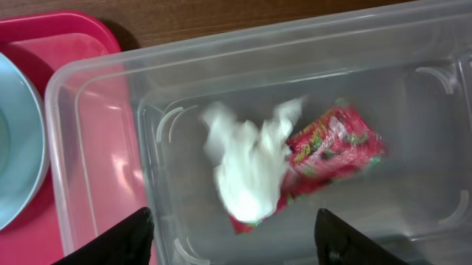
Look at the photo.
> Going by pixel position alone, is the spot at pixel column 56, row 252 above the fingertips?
No.
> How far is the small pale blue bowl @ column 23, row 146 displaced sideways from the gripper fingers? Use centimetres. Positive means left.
18.7
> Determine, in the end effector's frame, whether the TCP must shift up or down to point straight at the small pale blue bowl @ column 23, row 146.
down
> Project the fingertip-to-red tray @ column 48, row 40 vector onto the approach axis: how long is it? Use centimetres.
15.6
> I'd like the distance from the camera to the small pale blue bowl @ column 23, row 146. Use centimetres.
21.1
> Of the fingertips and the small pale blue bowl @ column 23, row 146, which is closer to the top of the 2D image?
The small pale blue bowl @ column 23, row 146.
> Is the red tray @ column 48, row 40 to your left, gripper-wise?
Yes.
